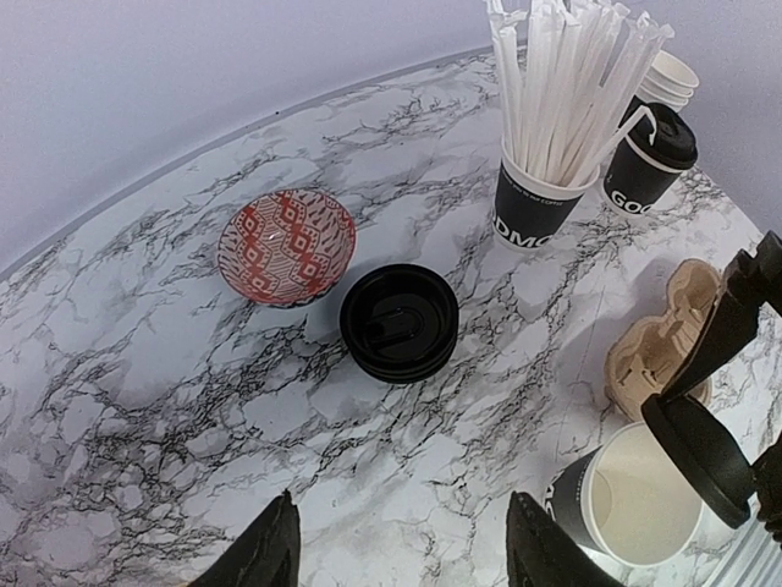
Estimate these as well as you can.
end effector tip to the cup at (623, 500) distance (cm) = 26.5
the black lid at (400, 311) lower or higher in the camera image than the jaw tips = higher
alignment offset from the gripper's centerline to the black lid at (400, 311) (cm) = 0.1 to the left / 5.7 down
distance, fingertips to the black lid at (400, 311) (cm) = 24.1
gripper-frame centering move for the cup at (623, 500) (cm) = 17.4 to the right / 16.4 down
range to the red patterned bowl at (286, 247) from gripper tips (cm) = 32.3
